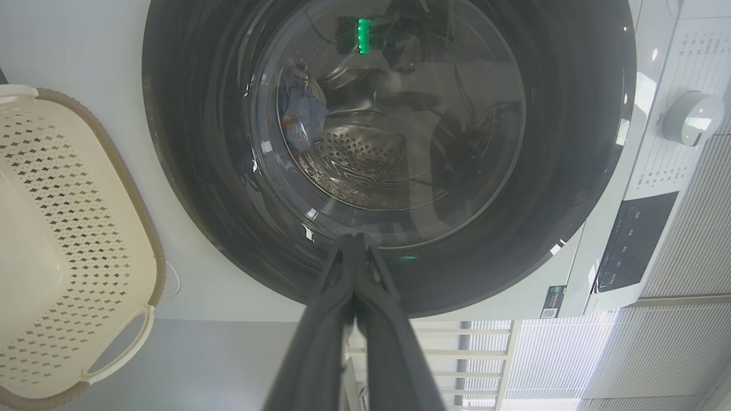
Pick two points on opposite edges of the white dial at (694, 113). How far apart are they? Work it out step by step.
Real span ≈ 5.2 cm
Endpoints: (684, 144), (701, 93)
Span in the image = √((701 - 684)² + (144 - 93)²) = 54 px
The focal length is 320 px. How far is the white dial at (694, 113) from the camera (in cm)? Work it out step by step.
Distance from the camera = focal length · real span / span in the image = 320 · 5.2 / 54 = 30.8 cm
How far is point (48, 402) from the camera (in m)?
0.270
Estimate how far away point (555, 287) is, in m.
0.413
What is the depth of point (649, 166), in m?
0.336
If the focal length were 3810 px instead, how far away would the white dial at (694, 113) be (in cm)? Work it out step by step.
Distance from the camera = focal length · real span / span in the image = 3810 · 5.2 / 54 = 366.9 cm
